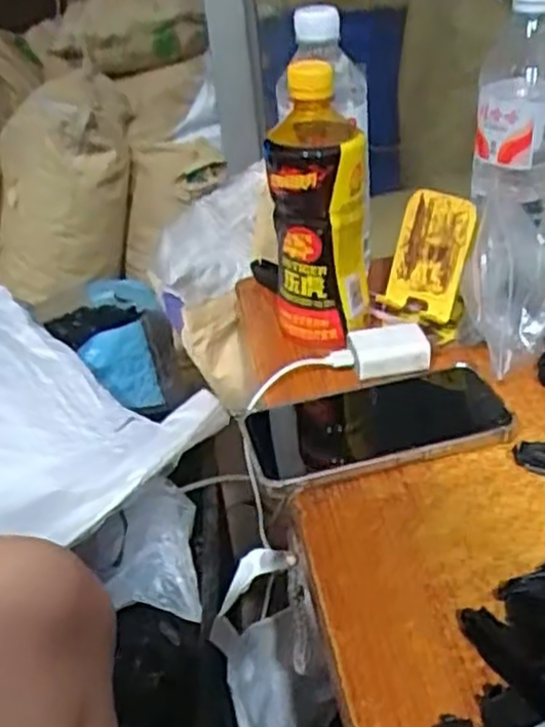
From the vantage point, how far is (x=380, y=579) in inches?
15.84

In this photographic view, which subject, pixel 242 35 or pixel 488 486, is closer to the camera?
pixel 488 486

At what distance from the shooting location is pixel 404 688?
343mm

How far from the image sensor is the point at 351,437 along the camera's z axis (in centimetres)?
64.2

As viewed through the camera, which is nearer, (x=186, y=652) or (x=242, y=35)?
(x=186, y=652)

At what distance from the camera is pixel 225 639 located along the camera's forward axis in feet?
2.295

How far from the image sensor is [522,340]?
0.533 metres

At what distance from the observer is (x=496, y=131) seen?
0.585 m

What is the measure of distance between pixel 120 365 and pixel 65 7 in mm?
1074

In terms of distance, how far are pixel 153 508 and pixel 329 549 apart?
19.26 inches

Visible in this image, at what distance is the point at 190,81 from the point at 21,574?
1.513m

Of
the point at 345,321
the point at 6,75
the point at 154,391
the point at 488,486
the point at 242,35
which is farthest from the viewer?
the point at 6,75

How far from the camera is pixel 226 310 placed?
2.452 ft

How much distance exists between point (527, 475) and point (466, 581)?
9.2 cm

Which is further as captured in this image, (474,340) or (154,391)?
(154,391)

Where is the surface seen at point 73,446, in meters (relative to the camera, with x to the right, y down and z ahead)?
(-0.224, 0.096, 0.903)

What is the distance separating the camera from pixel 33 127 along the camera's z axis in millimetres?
1385

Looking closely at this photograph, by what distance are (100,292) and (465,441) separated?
78.4 cm

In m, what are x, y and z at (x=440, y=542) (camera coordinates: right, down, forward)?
(0.093, 0.099, 0.417)

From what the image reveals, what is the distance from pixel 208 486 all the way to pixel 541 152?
0.550 m

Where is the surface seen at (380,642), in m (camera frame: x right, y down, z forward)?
(0.052, 0.135, 0.363)

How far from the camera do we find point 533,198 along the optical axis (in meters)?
0.626

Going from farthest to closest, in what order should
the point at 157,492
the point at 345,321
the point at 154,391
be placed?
the point at 154,391 > the point at 157,492 > the point at 345,321
